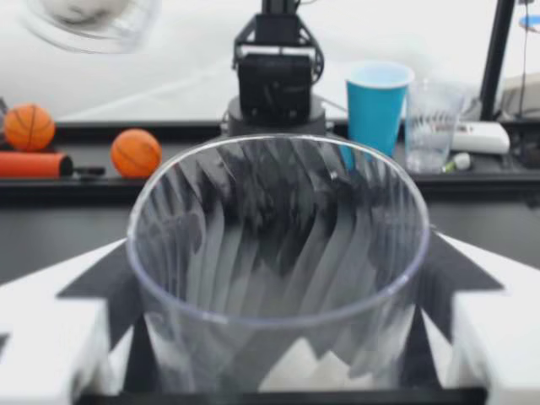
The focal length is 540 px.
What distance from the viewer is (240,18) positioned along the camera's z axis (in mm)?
892

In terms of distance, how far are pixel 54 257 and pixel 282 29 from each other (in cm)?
33.8

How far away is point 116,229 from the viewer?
23.82 inches

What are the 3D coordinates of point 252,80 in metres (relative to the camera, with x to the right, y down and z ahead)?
(-0.037, -0.130, 0.588)

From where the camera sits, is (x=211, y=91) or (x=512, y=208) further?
(x=211, y=91)

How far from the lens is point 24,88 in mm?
808

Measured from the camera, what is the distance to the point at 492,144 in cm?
75.0

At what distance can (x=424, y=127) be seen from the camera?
2.329 feet

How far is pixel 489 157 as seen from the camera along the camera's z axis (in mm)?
750

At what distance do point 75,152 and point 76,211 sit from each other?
0.15 metres

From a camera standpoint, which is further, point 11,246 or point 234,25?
point 234,25

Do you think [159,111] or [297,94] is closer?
[297,94]

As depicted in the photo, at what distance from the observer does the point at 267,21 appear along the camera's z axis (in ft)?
1.84

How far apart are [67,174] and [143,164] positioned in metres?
0.10

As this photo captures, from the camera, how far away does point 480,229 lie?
604mm

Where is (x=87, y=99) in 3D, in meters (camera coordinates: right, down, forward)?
(-0.318, -0.159, 0.859)

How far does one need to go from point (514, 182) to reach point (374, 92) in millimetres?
207

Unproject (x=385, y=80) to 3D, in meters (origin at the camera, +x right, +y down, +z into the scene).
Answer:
(0.132, -0.159, 0.721)

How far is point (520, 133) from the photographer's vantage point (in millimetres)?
799

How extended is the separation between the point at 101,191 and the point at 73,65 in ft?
0.89

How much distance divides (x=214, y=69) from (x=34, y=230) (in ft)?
1.45
